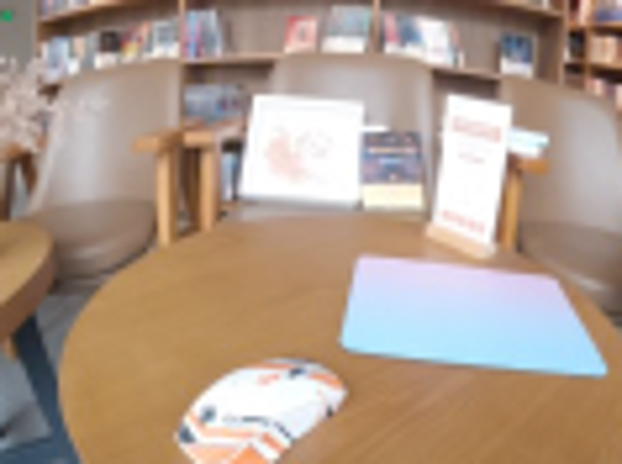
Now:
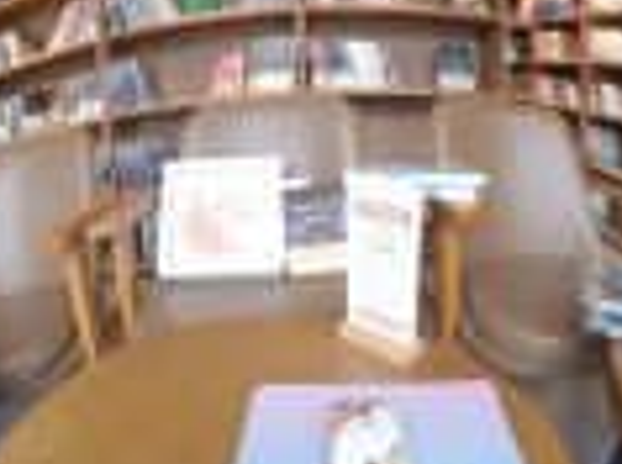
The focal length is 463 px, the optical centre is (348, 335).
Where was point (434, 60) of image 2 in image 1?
[498, 46]
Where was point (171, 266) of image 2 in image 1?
[252, 186]
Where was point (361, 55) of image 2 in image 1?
[430, 32]
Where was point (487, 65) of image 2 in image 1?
[546, 57]
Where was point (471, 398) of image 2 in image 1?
[539, 286]
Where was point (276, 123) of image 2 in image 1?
[359, 74]
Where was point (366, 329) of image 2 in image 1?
[449, 230]
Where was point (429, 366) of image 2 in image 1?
[503, 263]
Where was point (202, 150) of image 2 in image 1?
[289, 88]
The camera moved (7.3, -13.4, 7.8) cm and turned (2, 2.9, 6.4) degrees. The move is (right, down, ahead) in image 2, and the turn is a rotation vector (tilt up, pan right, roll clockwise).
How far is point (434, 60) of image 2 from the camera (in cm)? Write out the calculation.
In image 1: (498, 46)
Lens distortion: too large to triangulate
Estimated depth ≈ 180.0 cm
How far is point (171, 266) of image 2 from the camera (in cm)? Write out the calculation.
In image 1: (252, 186)
Lens distortion: too large to triangulate
Estimated depth ≈ 97.2 cm
